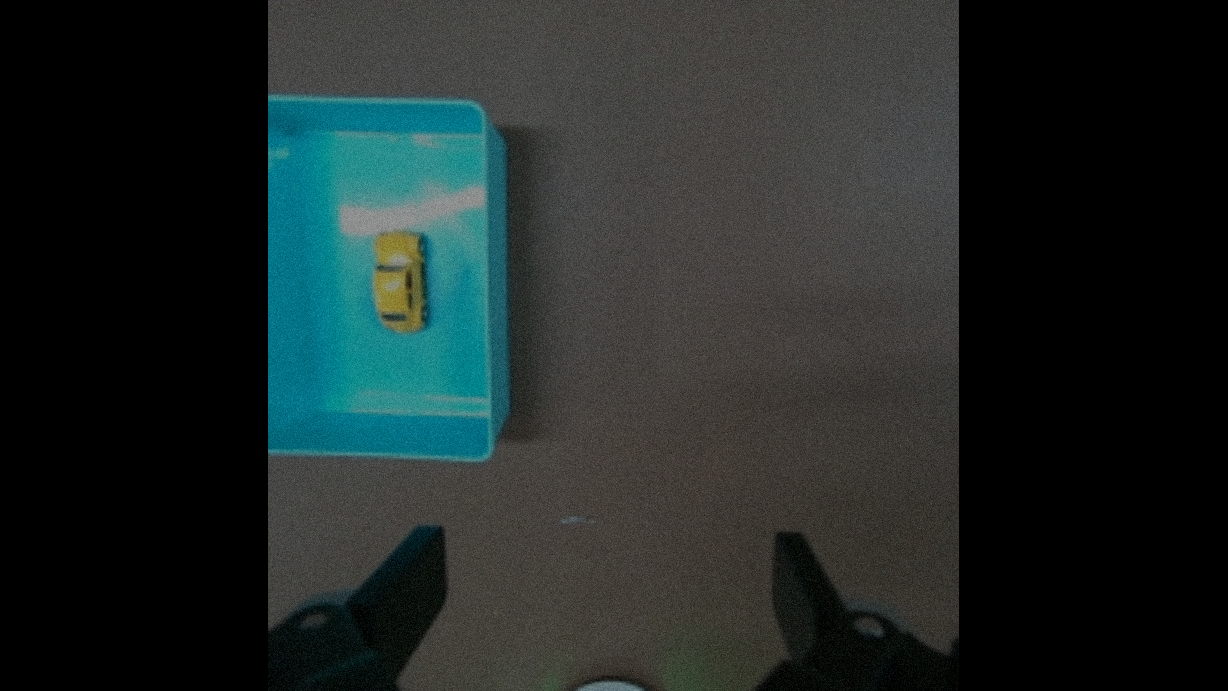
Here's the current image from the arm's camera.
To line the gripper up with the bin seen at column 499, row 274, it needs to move 136 millimeters to the left.
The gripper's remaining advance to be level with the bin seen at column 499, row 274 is 399 millimeters.
